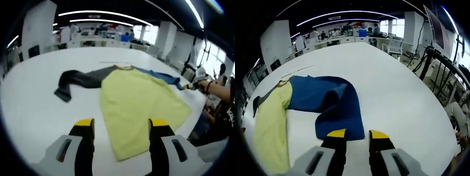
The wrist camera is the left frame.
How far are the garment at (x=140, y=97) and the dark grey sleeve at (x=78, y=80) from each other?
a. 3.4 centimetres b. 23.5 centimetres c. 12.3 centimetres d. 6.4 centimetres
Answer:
b.
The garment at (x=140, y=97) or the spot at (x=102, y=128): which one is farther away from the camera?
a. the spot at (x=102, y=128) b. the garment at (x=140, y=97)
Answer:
b.
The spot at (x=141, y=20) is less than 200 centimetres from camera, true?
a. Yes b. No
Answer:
b.
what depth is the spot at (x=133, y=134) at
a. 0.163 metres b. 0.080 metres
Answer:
a.
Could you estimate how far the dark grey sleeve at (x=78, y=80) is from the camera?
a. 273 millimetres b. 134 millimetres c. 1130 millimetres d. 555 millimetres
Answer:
a.
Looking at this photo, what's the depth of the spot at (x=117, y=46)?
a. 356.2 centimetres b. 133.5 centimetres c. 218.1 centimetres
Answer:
c.
